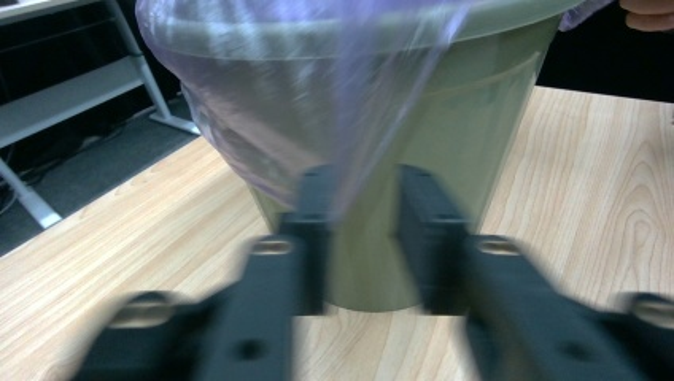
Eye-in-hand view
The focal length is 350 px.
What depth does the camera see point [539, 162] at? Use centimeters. Somewhere near 35.0cm.
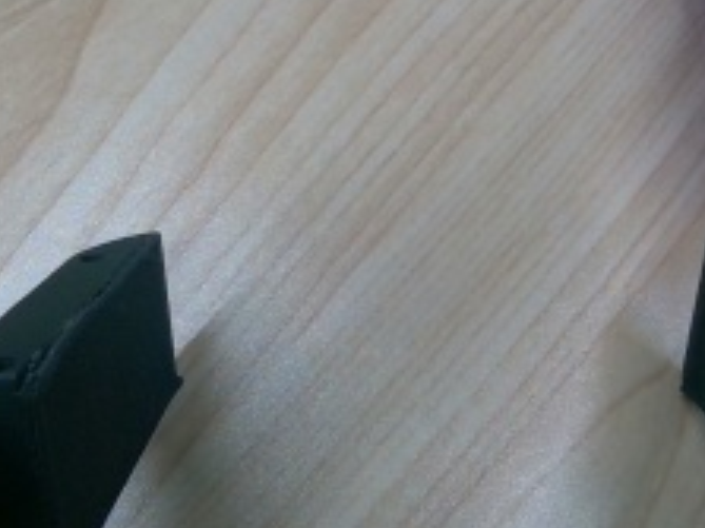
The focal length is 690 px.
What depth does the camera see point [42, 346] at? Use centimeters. Somewhere near 6.2cm.
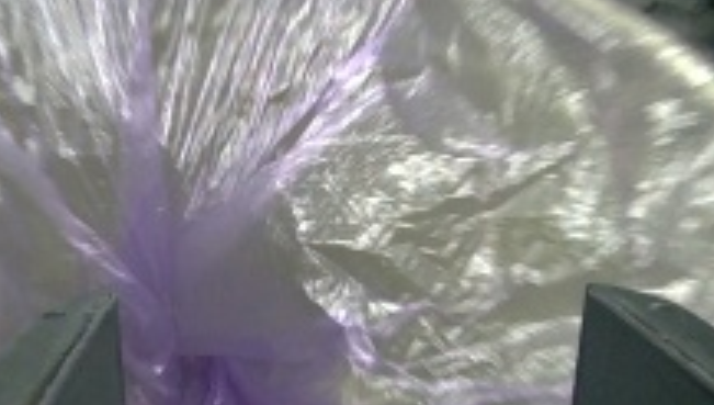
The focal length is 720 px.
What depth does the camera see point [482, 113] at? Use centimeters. Somewhere near 20.9cm.
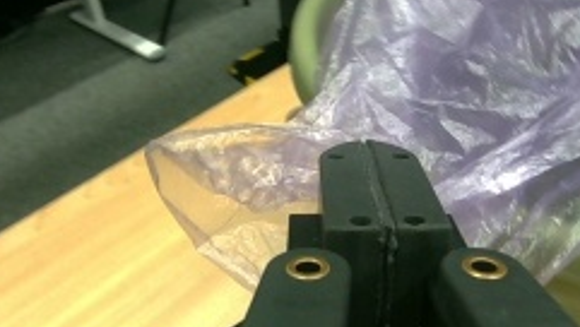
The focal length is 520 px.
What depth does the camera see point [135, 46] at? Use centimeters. Somewhere near 185.0cm.
